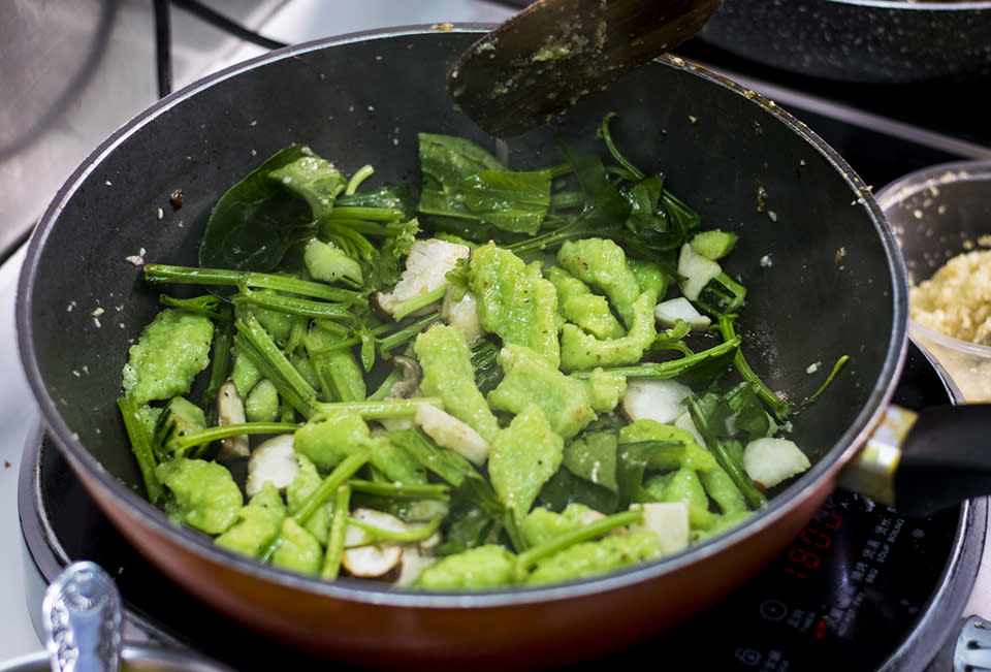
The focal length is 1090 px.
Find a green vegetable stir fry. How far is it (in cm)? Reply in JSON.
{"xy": [454, 373], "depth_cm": 33.3}
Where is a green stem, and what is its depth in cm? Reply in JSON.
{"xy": [250, 282], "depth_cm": 35.1}
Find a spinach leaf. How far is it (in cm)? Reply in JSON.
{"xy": [478, 189], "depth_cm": 38.2}
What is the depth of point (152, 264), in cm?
34.8
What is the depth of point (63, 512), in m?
0.299
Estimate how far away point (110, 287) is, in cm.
33.2
